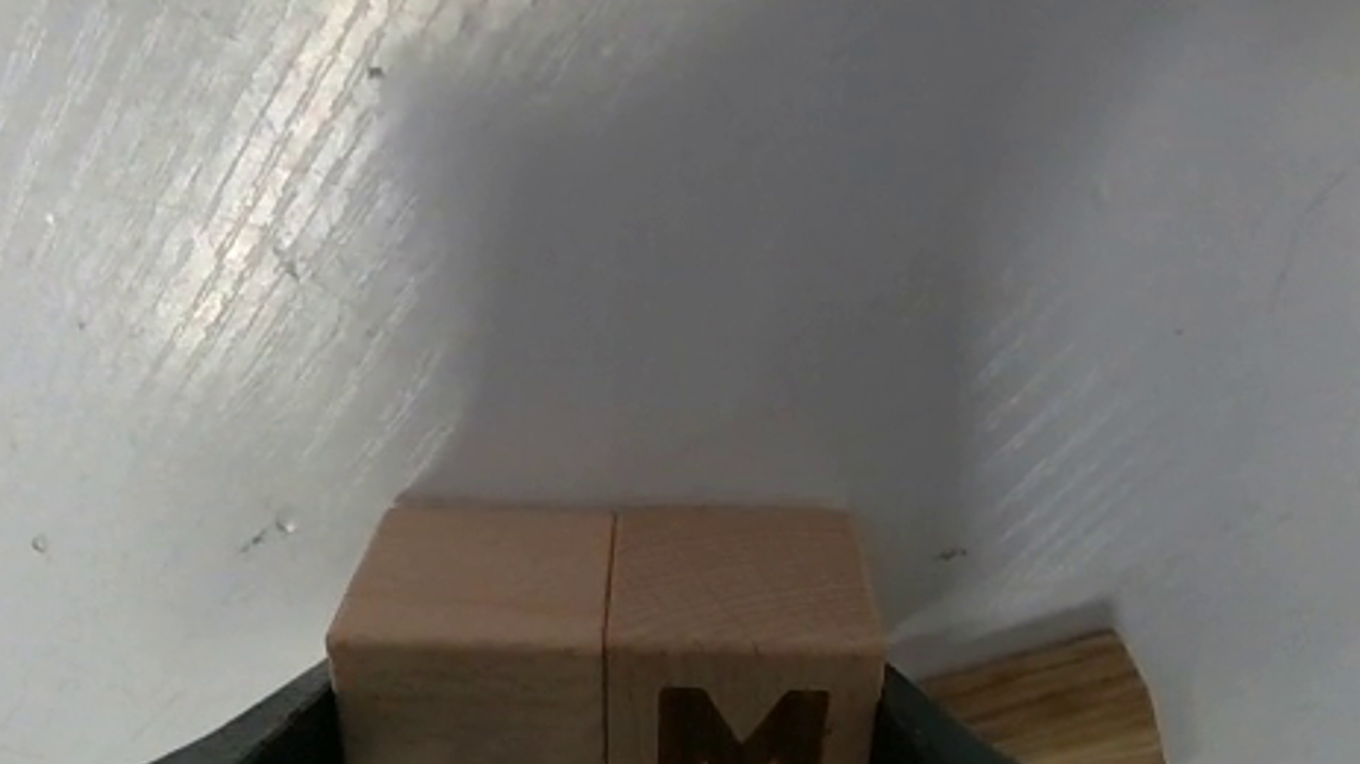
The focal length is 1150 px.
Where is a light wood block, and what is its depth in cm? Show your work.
Pixel: (468, 627)
Edges: (332, 671), (599, 678)
Size in pixels = √((599 − 332)² + (678 − 671)²) = 267 px
Real size ≈ 2.9 cm
Distance = focal length × real size / size in pixels = 1150 × 2.9 / 267 = 12.5 cm
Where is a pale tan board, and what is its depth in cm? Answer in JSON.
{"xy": [1067, 709], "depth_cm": 14.7}
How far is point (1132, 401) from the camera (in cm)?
13.9
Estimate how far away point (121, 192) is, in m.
0.129
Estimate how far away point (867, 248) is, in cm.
13.0
